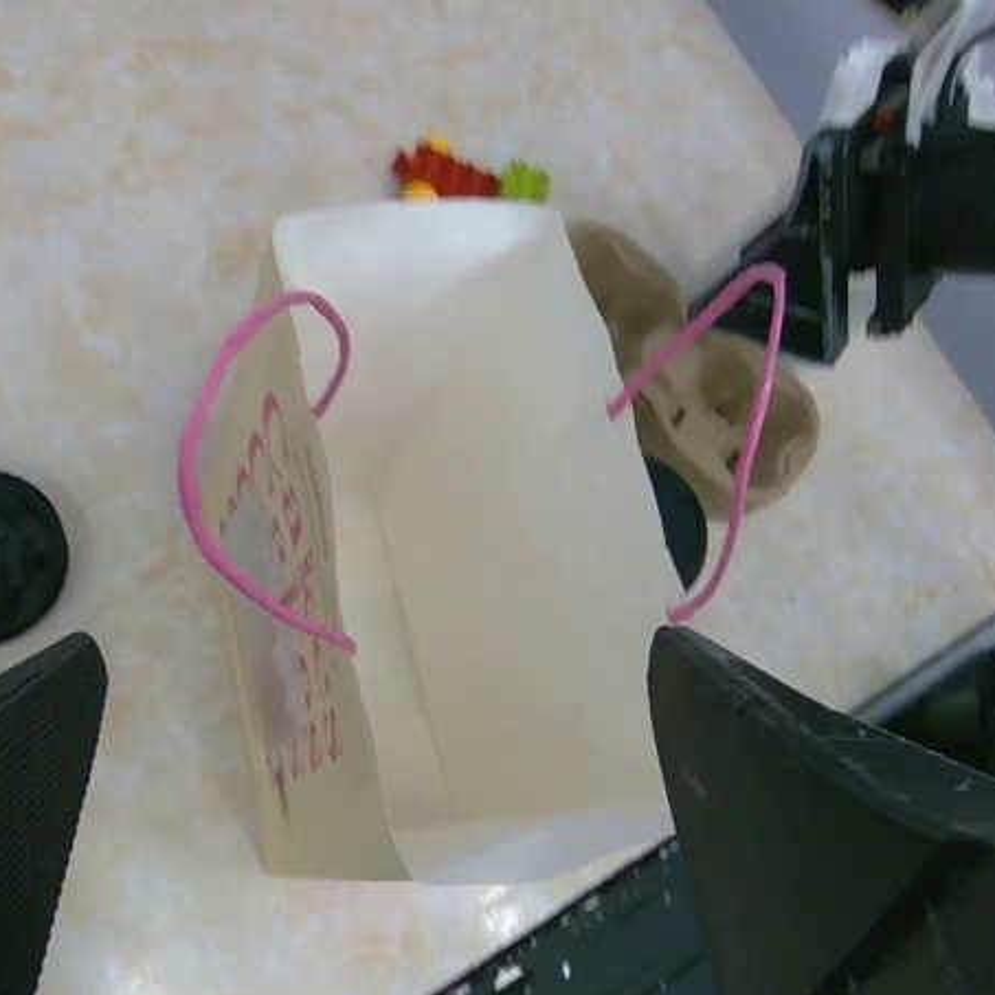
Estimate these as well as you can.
Input: In order to align with the round black lid at x=679, y=499, should the arm translate left or right?
Output: The lateral correction needed for the round black lid at x=679, y=499 is to the right.
Input: How far in the gripper's pointing direction does the round black lid at x=679, y=499 lie beyond the fingertips?
Output: The fingertips would draw even with the round black lid at x=679, y=499 after a forward move of 10.4 inches.
